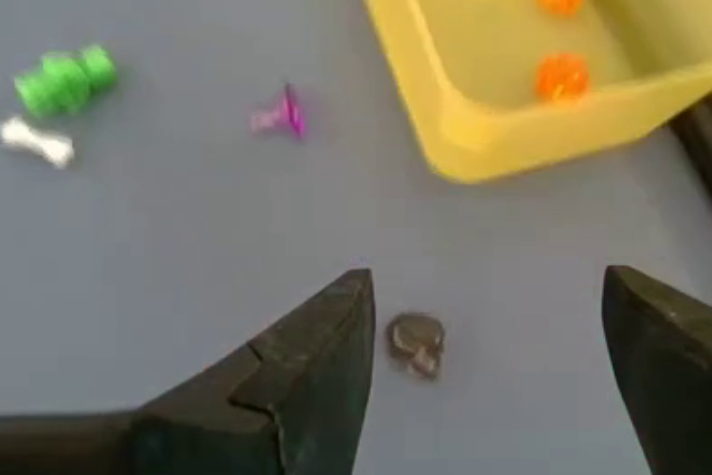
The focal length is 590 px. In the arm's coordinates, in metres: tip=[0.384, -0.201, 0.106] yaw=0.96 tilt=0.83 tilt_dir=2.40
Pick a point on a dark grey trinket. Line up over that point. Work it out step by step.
Dark grey trinket: pixel (418, 340)
Where the gripper would land: (415, 394)
Error right in the picture ≈ 0.000 m
Error up in the picture ≈ 0.018 m
Picture right, in the arm's axes = (cos(yaw), sin(yaw)) = (cos(0.96), sin(0.96)) = (0.574, 0.819)
Picture up, in the arm's axes = (-sin(yaw), cos(yaw)) = (-0.819, 0.574)
Move = error right × picture right + error up × picture up = 0.000 × (0.574, 0.819) + 0.018 × (-0.819, 0.574) = (-0.015, 0.010) m
New position = tip + move = (0.384, -0.201) + (-0.015, 0.010) = (0.369, -0.191) m
Distance to move = √((-0.015)² + 0.010²) = 0.018 m
Lined up before the move (within 0.02 m)? 0.018 < 0.02, so yes
